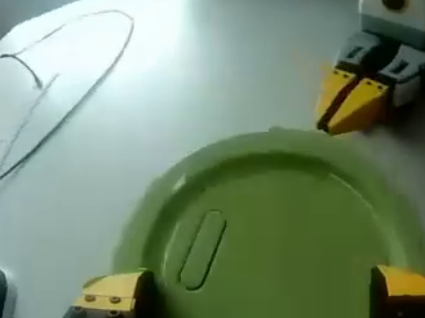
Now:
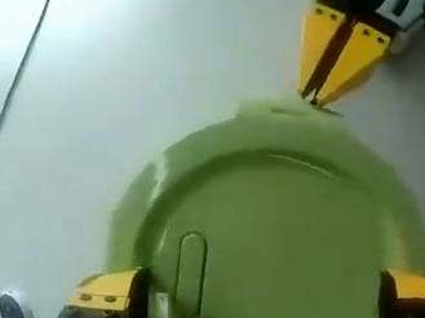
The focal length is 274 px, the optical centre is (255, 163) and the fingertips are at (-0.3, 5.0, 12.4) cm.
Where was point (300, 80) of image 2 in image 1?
[317, 116]
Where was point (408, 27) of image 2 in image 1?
[405, 81]
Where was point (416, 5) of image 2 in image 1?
[413, 67]
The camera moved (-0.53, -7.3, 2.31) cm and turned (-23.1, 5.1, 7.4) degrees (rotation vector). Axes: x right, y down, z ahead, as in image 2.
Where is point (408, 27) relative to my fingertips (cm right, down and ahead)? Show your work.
In image 1: (405, 81)
Lens distortion: noticeable, but triangulation still works here
Without the rotation = (405, 81) rotated by (23.1, -5.1, -7.4) degrees = (386, -80)
Shift in y = -80 − 27 = -107 px
Pixels from centre = -80 − 163 = -243 px
Depth = (focal length × move down − pixels from centre × move ahead) / shift = (274 × (-7.3) − (-243) × 2.31) / (-107) = (-2000.2 − (-561.33)) / (-107) = -1438.87 / (-107) = 13.4 cm
Right of the camera ≈ 9.5 cm
Down from the camera ≈ -8.3 cm
Offset = (right, down, depth) − fingertips = (9.5, -8.3, 13.4) − (-0.3, 5.0, 12.4) = (9.8, -13.3, 1.0) cm
Between the fingers? no
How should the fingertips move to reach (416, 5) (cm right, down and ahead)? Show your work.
In image 1: (413, 67)
Lens distortion: too large to triangulate
Depth ≈ 13.0 cm
Right of the camera ≈ 10.3 cm
Down from the camera ≈ -10.0 cm
Offset = (right, down, depth) − fingertips = (10.3, -10.0, 13.0) − (-0.3, 5.0, 12.4) = (10.6, -15.0, 0.6) cm
Between the fingers? no
